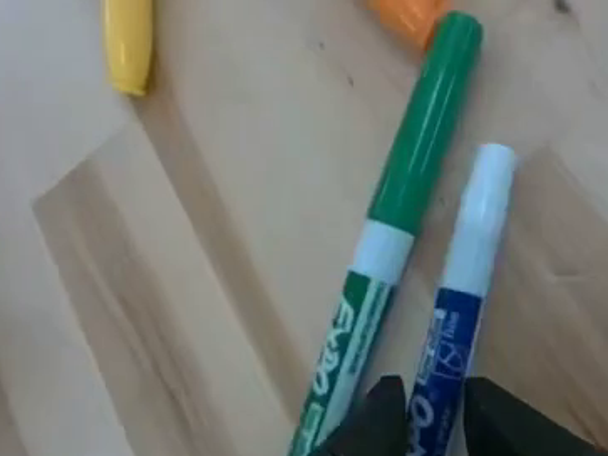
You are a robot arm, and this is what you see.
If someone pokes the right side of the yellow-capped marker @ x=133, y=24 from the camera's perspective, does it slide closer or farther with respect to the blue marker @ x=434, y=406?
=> farther
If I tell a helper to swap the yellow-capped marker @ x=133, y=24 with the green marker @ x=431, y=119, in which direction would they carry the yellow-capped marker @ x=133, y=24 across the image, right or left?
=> right
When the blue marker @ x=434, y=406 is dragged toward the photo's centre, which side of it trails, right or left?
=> right
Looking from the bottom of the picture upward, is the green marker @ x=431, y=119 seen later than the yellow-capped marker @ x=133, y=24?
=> no
